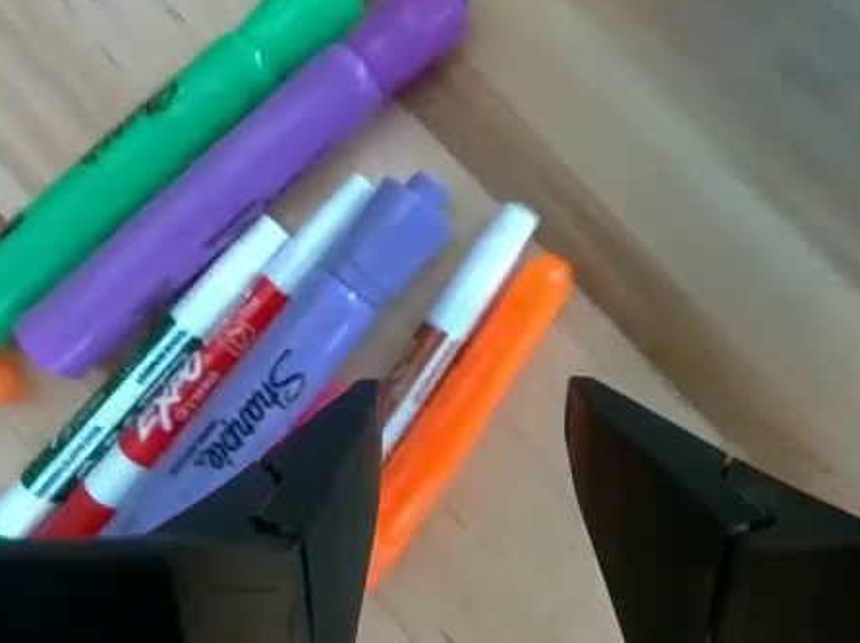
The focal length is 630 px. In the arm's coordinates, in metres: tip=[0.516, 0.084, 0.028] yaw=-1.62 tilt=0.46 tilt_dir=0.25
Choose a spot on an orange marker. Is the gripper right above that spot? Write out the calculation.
Orange marker: at (457, 412)
Going straight down, the gripper lands at: (490, 389)
Offset right in the image ≈ -0.008 m
Offset up in the image ≈ -0.005 m
Image right, in the arm's axes = (cos(yaw), sin(yaw)) = (cos(-1.62), sin(-1.62)) = (-0.049, -0.999)
Image up, in the arm's axes = (-sin(yaw), cos(yaw)) = (0.999, -0.049)
Move = offset right * image right + offset up * image up = -0.008 * (-0.049, -0.999) + (-0.005) * (0.999, -0.049) = (-0.005, 0.008) m
Goal = tip + move = (0.516, 0.084) + (-0.005, 0.008) = (0.511, 0.092) m
Distance to move = sqrt((-0.005)^2 + 0.008^2) = 0.009 m
Lined up (within 0.02 m)? 0.009 < 0.02, so yes
